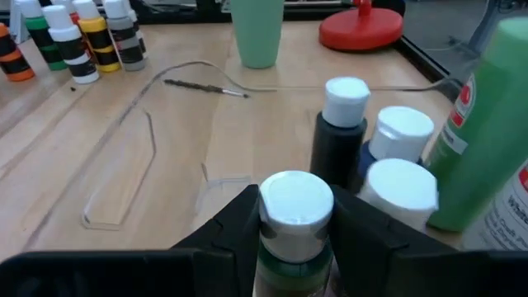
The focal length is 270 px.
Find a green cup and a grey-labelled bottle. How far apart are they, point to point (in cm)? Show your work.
Green cup: pixel (256, 13), depth ≈ 36.8 cm
Grey-labelled bottle: pixel (120, 21), depth ≈ 38.4 cm
Offset across the image ≈ 19.7 cm
Depth offset = 38.4 - 36.8 = 1.6 cm
Straight-line distance = sqrt(offset across the image^2 + depth offset^2) = sqrt(19.7^2 + 1.6^2) = 19.8 cm
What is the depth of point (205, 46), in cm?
50.6
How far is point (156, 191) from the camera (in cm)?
23.9
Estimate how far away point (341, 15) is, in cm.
52.2
